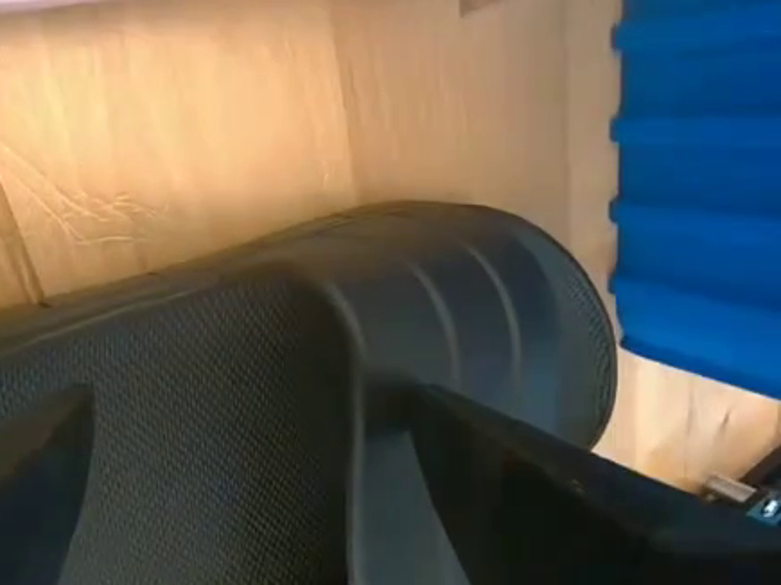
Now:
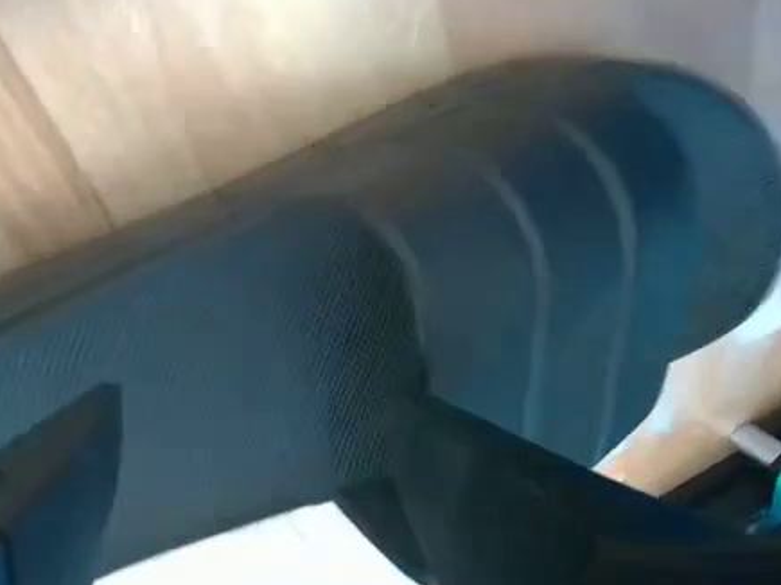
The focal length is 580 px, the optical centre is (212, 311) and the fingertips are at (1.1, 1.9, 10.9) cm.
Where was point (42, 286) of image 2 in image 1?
out of view
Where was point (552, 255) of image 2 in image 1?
[461, 339]
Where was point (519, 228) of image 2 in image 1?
[437, 313]
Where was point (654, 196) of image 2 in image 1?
[531, 308]
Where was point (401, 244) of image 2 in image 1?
[344, 303]
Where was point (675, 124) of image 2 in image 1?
[538, 257]
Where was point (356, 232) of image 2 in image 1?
[299, 297]
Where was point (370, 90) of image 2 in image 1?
[293, 209]
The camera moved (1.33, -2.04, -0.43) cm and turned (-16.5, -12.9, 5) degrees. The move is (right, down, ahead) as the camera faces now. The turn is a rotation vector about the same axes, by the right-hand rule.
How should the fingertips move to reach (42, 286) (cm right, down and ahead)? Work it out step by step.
In image 1: out of view, so can't triangulate
Depth ≈ 13.2 cm
Right of the camera = (x - centre x) · depth / focal length = (42 - 212) · 13.2 / 580 = -3.9 cm
Down from the camera = (y - centre y) · depth / focal length = (286 - 311) · 13.2 / 580 = -0.6 cm
From the fingertips = (right, down, depth) - fingertips = (-3.9, -0.6, 13.2) - (1.1, 1.9, 10.9) = (-5.0, -2.5, 2.3) cm
Is that point where the fingertips would close? no
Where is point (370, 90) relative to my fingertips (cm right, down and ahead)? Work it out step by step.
In image 1: (293, 209)
Lens distortion: small
Corrected for the turn = (293, 209) rotated by (16.5, 12.9, -5) degrees = (431, -6)
Disparity in y = -6 - 90 = -96 px
Pixels from centre = -6 - 311 = -317 px
Depth = (focal length · move down - pixels from centre · move ahead) / disparity = (580 · (-2.04) - (-317) · (-0.43)) / (-96) = (-1183.2 - 136.31) / (-96) = -1319.51 / (-96) = 13.7 cm
Right of the camera = (x - centre x) · depth / focal length = (370 - 212) · 13.7 / 580 = 3.7 cm
Down from the camera = (y - centre y) · depth / focal length = (90 - 311) · 13.7 / 580 = -5.2 cm
From the fingertips = (right, down, depth) - fingertips = (3.7, -5.2, 13.7) - (1.1, 1.9, 10.9) = (2.6, -7.1, 2.8) cm
Is that point where the fingertips would close? no
